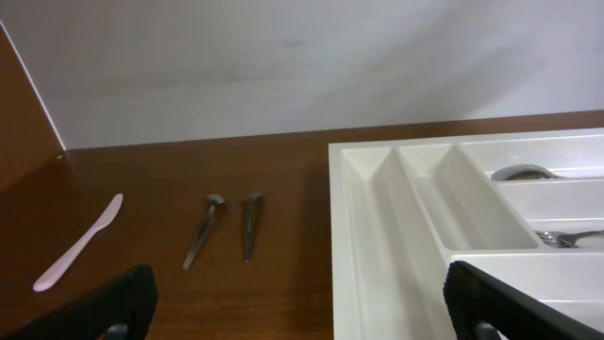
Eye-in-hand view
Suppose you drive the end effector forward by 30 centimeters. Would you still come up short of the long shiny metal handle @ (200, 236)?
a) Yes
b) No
b

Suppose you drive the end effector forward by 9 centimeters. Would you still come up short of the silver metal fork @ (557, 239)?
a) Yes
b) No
a

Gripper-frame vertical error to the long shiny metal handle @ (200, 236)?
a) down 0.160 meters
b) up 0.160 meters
a

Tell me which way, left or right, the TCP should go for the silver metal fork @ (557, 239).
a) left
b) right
b

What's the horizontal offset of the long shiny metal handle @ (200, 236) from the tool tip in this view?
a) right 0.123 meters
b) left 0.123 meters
b

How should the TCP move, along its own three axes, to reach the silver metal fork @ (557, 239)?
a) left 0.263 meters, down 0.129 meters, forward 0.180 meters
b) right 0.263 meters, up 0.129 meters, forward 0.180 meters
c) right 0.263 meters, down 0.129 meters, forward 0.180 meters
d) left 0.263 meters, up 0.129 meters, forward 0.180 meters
c

